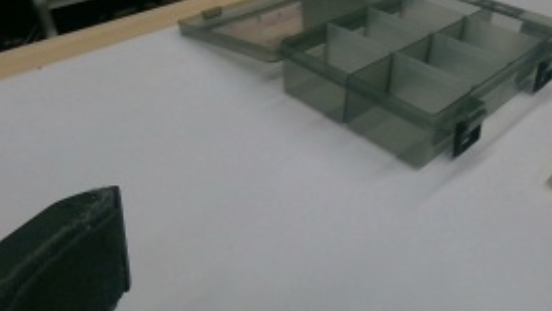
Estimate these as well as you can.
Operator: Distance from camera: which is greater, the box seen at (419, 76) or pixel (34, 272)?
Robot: box seen at (419, 76)
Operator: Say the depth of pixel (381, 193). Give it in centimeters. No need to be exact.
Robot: 27
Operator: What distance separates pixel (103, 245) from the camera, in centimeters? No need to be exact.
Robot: 8
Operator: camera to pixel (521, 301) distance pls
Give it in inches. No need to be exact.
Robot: 8
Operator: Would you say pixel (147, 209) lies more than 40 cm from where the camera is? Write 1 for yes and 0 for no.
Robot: 0
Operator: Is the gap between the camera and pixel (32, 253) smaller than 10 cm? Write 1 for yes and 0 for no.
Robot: 1
